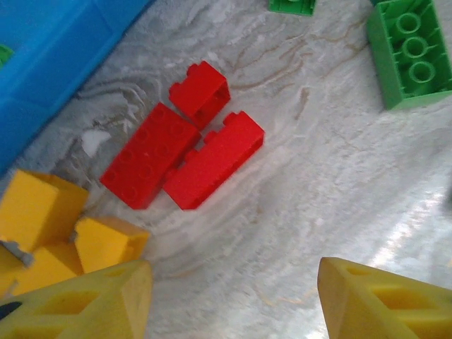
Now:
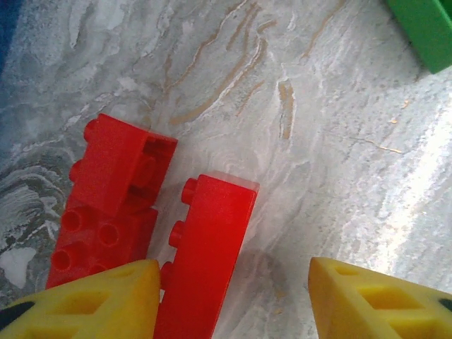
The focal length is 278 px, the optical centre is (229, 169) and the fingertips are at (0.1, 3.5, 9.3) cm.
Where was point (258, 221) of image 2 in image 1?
[262, 162]
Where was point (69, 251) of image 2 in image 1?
[149, 131]
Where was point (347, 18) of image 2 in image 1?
[352, 66]
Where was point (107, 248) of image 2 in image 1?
[173, 137]
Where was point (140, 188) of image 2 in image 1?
[203, 114]
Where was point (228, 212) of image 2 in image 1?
[243, 136]
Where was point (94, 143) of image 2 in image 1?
[194, 75]
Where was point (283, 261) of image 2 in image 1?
[269, 191]
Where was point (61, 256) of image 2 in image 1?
[142, 132]
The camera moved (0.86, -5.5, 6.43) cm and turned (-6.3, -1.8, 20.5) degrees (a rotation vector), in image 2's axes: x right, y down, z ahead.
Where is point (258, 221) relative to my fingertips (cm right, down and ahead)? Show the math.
In image 1: (262, 162)
Lens distortion: small
Corrected for the turn = (262, 162) rotated by (6.3, 1.8, -20.5) degrees = (261, 119)
Shift in y = 119 − 221 = -102 px
Pixels from centre = 119 − 169 = -50 px
Depth = (focal length × move down − pixels from centre × move ahead) / shift = (278 × (-5.5) − (-50) × 6.43) / (-102) = (-1529 − (-321.5)) / (-102) = -1207.5 / (-102) = 11.8 cm
Right of the camera = (x − centre x) × depth / focal length = (258 − 229) × 11.8 / 278 = 1.2 cm
Down from the camera = (y − centre y) × depth / focal length = (221 − 169) × 11.8 / 278 = 2.2 cm
From the fingertips = (right, down, depth) − fingertips = (1.2, 2.2, 11.8) − (0.1, 3.5, 9.3) = (1.1, -1.3, 2.5) cm
Would closing now pinch that exact spot? no
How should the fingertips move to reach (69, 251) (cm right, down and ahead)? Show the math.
In image 1: (149, 131)
Lens distortion: small
Corrected for the turn = (149, 131) rotated by (6.3, 1.8, -20.5) degrees = (143, 130)
Shift in y = 130 − 251 = -121 px
Pixels from centre = 130 − 169 = -39 px
Depth = (focal length × move down − pixels from centre × move ahead) / shift = (278 × (-5.5) − (-39) × 6.43) / (-121) = (-1529 − (-250.77)) / (-121) = -1278.23 / (-121) = 10.6 cm
Right of the camera = (x − centre x) × depth / focal length = (69 − 229) × 10.6 / 278 = -6.1 cm
Down from the camera = (y − centre y) × depth / focal length = (251 − 169) × 10.6 / 278 = 3.1 cm
From the fingertips = (right, down, depth) − fingertips = (-6.1, 3.1, 10.6) − (0.1, 3.5, 9.3) = (-6.2, -0.4, 1.3) cm
Would closing now pinch that exact spot? no
